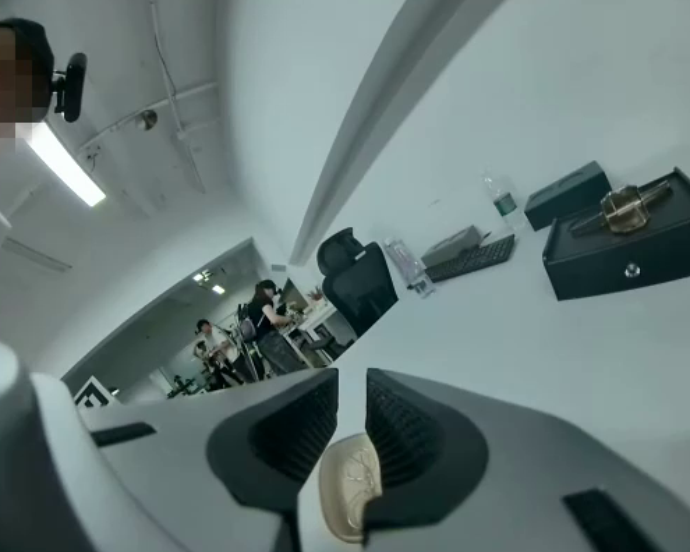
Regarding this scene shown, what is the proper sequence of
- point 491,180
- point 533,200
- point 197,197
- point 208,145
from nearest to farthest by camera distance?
point 533,200 < point 491,180 < point 208,145 < point 197,197

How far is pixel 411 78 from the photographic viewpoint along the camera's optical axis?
1.901ft

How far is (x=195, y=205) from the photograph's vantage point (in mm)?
2767

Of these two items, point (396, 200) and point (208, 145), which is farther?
point (208, 145)

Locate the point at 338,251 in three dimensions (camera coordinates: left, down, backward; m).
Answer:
(0.037, -0.129, -1.108)

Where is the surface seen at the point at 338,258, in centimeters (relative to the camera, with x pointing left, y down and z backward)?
(3.7, -9.1, -109.7)

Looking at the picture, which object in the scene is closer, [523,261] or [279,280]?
[523,261]

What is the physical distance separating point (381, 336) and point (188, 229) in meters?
3.27

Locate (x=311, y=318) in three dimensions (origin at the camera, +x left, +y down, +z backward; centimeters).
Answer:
(38.0, 48.2, -236.5)

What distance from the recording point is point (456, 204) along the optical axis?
0.79m

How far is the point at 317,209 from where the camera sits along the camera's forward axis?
1.68m

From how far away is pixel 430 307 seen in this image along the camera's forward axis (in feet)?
1.97

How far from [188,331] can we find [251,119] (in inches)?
177.25

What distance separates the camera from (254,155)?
1704mm

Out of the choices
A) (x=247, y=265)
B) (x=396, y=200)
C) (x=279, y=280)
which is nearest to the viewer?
(x=396, y=200)

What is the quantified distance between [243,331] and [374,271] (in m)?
1.65

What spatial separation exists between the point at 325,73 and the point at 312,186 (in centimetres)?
66.9

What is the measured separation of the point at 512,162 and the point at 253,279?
4.84m

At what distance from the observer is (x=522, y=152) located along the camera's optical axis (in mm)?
479

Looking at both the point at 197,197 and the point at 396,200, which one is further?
the point at 197,197

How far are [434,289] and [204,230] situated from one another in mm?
3254

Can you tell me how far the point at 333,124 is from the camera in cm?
82.5

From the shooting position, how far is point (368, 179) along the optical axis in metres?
1.09
